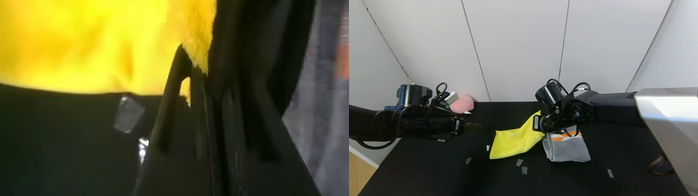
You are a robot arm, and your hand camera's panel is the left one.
farther from viewpoint the surface at 76,188 vs the surface at 116,37 ... The surface at 76,188.
distance the surface at 116,37 to the surface at 322,86 ... 13 cm.
the surface at 39,157 or the surface at 322,86 farther away ... The surface at 39,157.
distance from camera to the surface at 342,71 ... 18 cm.
point-to-point distance the surface at 39,157–the surface at 76,188 ... 4 cm.
lens-to-surface at 133,38 distance ... 23 cm.
spatial distance the surface at 342,71 to the surface at 133,38 ... 13 cm.
the surface at 328,13 range from camera ... 17 cm.
